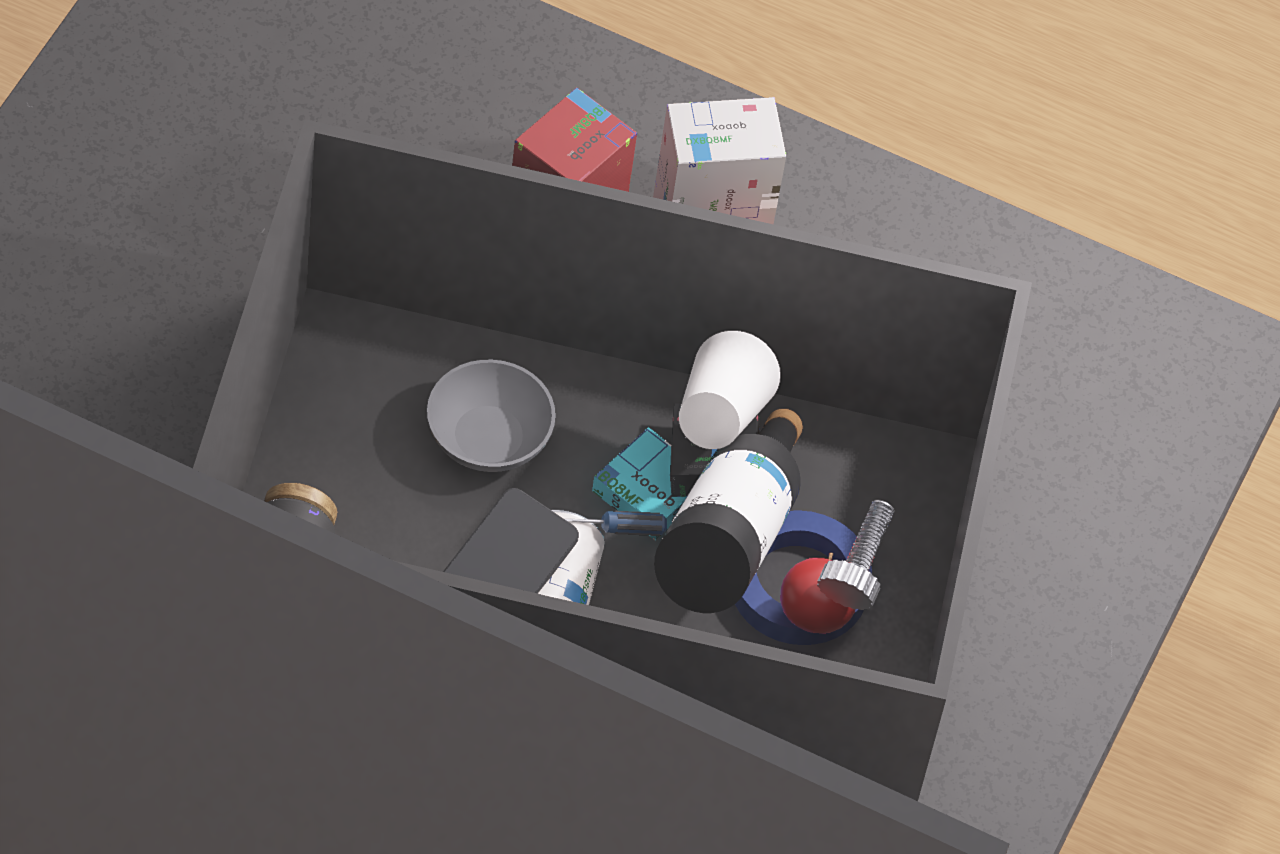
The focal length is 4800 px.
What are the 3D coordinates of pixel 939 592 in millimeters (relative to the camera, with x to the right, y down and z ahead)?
(245, 136, 3932)

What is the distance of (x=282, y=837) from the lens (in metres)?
3.559

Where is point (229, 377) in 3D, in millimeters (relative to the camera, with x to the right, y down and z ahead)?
(-319, -38, 3727)

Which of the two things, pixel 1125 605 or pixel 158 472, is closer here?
pixel 158 472

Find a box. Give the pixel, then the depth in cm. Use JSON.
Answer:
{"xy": [640, 478], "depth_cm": 393.9}

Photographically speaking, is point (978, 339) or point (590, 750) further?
point (978, 339)

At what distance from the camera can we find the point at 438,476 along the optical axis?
12.965 feet

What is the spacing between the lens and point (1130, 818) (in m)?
4.701

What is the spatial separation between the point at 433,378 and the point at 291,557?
780 millimetres

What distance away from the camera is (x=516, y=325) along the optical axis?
402.5 cm

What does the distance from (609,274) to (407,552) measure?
0.282 meters

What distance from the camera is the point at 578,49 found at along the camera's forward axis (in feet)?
13.830

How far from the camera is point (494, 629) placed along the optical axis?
3.199m

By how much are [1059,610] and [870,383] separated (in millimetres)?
246

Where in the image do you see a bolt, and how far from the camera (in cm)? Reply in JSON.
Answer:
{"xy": [854, 572], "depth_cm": 378.6}

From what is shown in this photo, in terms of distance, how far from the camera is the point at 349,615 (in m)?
3.263

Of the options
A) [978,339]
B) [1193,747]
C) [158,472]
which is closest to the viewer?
[158,472]

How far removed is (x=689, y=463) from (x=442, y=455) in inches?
8.20

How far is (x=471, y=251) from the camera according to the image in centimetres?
395.3
